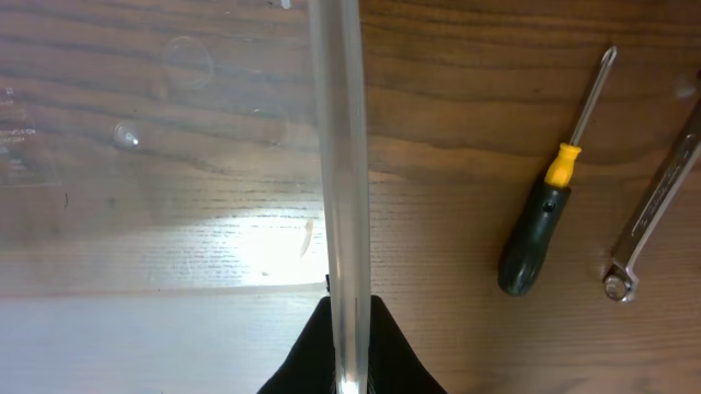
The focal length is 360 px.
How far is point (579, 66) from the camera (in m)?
0.181
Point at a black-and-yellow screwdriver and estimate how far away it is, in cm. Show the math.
Pixel: (524, 252)
Endpoints: (508, 292), (613, 46)
Size in the image = √((613 − 508)² + (292 − 46)²) = 267 px
True size ≈ 14.7 cm
Depth = focal length × true size / size in the image = 360 × 14.7 / 267 = 19.8 cm
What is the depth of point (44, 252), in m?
0.205
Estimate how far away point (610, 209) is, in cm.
22.4
